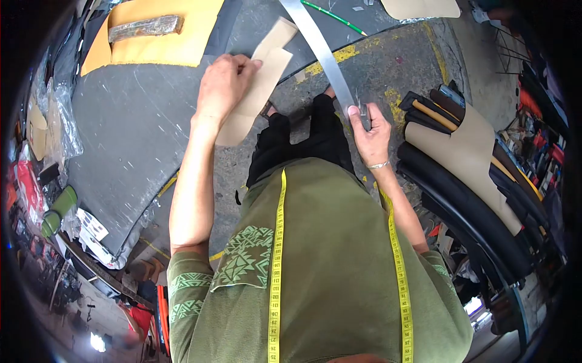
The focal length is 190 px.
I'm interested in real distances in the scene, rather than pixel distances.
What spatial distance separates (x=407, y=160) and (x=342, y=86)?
1.43 m

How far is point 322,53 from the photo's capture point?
228 mm

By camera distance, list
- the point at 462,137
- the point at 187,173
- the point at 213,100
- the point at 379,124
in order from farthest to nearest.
the point at 462,137 > the point at 379,124 > the point at 187,173 > the point at 213,100

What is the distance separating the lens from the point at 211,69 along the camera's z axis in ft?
0.70

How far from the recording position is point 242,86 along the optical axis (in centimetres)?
24.1

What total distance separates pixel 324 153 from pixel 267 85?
0.962 feet

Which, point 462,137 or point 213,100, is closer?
point 213,100

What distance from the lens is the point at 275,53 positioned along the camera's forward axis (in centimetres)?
26.4

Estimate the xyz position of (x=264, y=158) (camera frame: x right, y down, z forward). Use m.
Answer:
(-0.093, -0.096, 0.561)

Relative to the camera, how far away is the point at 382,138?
0.985 feet

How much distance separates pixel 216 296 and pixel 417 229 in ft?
1.30

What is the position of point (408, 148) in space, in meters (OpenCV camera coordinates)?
(0.974, -0.350, 1.350)

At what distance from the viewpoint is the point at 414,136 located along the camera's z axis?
4.004 feet

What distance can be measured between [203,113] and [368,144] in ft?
0.89

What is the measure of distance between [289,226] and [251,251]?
6.8 cm

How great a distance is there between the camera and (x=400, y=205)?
1.114 ft

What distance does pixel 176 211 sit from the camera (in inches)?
10.03

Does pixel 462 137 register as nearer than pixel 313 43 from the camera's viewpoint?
No

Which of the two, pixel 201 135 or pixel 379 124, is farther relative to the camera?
pixel 379 124

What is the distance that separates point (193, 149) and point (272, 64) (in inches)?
8.08

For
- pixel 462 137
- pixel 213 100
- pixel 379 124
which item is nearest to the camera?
pixel 213 100

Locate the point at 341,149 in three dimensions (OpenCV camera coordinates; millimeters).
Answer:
(149, -130, 576)

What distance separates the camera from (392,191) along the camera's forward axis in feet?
1.10
